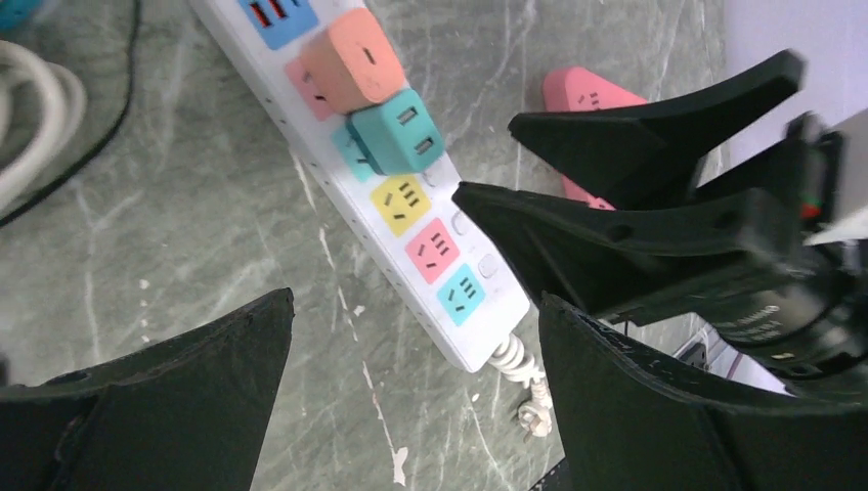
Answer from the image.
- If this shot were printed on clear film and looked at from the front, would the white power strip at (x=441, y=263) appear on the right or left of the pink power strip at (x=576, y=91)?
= left
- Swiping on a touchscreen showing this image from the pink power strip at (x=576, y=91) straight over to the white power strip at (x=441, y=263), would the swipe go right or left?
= left
